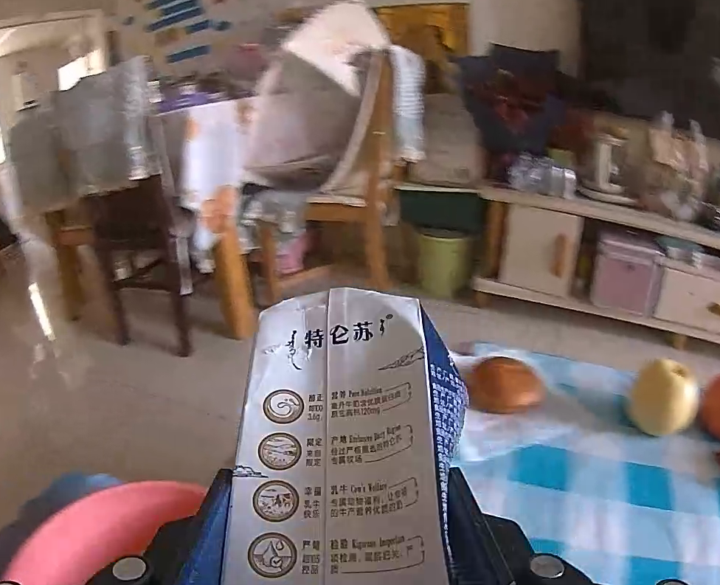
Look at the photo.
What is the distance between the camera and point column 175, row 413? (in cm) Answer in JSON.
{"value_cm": 114}
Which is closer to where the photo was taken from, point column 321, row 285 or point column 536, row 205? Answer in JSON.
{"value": "point column 536, row 205"}
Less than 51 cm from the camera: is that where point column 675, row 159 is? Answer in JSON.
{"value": false}
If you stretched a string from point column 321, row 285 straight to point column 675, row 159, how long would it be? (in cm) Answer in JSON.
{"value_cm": 138}
